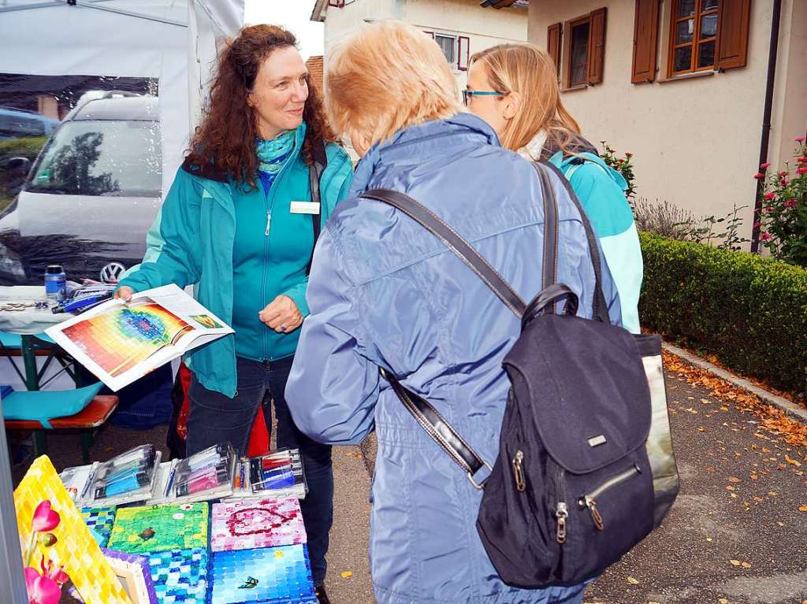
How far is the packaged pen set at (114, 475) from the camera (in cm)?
202.1
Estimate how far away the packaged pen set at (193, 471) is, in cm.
208.2
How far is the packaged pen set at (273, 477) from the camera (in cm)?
213.5
